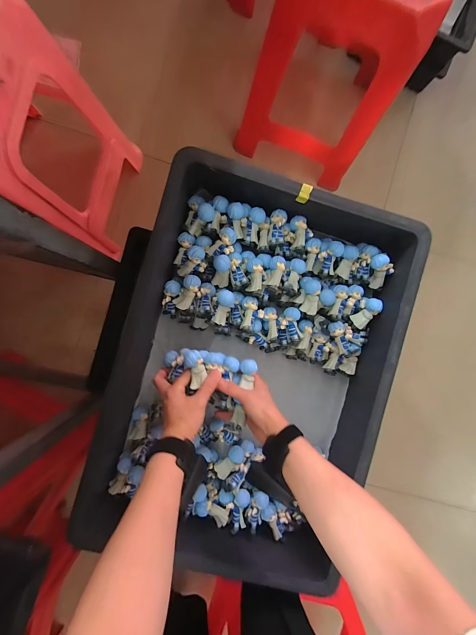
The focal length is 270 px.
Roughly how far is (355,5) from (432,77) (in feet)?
1.904

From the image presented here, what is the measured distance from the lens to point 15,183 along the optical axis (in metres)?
0.455

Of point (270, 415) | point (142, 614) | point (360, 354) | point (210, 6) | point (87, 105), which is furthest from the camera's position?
point (210, 6)

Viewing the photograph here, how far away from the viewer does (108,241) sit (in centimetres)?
73.1

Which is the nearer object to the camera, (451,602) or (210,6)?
(451,602)

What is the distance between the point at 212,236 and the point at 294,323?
0.200m

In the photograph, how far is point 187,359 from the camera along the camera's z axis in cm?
39.9

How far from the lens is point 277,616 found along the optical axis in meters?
0.402

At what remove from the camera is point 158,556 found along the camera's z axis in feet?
0.838

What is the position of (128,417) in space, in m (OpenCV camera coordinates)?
(-0.191, 0.174, 0.476)

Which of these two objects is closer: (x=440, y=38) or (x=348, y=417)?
(x=348, y=417)

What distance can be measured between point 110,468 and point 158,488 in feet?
0.664

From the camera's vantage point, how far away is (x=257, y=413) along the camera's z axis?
39.4 cm

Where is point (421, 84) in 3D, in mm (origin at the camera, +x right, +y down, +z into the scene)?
(584, -740, 873)

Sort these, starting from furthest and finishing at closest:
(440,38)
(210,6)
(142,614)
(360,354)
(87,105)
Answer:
(210,6), (440,38), (87,105), (360,354), (142,614)

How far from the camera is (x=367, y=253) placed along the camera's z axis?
0.467m

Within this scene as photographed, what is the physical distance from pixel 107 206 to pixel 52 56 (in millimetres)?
281

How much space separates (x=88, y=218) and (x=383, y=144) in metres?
0.879

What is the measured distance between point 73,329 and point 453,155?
139.6 centimetres

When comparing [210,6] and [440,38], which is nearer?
[440,38]

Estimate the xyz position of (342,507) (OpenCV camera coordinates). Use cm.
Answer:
(11.5, 20.9, 30.2)

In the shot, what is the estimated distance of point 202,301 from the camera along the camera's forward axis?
452mm

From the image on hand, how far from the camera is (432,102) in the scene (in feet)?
3.044
